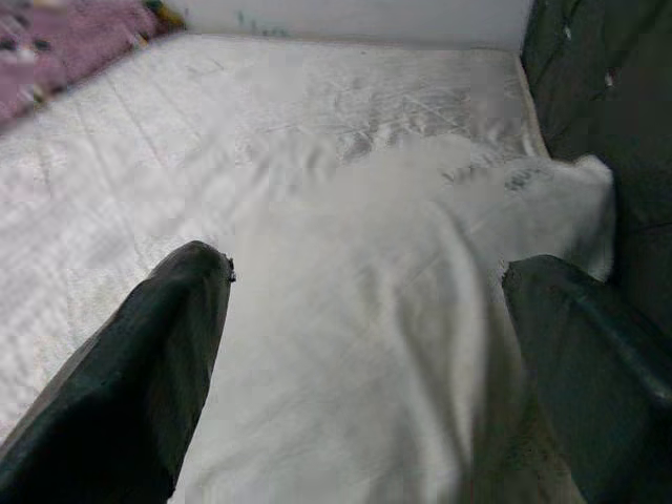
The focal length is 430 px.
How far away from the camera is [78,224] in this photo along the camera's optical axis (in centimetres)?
66.2

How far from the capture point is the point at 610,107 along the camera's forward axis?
54.6cm

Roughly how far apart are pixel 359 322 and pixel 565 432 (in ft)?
0.740

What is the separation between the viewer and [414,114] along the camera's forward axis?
3.016 feet

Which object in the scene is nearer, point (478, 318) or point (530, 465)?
point (478, 318)

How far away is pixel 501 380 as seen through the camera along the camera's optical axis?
0.308 m

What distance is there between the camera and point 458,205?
40.2cm

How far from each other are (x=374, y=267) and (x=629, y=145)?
1.178ft

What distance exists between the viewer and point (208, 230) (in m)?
0.646

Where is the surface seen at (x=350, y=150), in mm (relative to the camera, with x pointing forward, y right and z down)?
(815, 23, -189)

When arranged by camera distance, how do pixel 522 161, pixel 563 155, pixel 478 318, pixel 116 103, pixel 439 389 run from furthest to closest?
pixel 116 103
pixel 563 155
pixel 522 161
pixel 478 318
pixel 439 389

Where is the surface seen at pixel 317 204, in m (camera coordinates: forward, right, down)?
(0.417, -0.020, -0.045)

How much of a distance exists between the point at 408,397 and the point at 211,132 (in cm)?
75.2

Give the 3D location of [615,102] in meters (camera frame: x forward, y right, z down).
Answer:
(0.534, 0.344, -0.184)

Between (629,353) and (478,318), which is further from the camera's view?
(478,318)

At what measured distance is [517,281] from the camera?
0.101 m

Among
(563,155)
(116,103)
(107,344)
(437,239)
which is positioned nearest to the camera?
(107,344)

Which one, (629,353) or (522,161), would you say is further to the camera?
(522,161)

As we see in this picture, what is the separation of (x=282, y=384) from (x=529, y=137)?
75.7 cm

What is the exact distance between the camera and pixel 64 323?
1.695ft

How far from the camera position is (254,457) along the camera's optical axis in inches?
9.77

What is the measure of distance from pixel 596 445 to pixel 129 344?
76 millimetres

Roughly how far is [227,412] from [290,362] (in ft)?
0.160
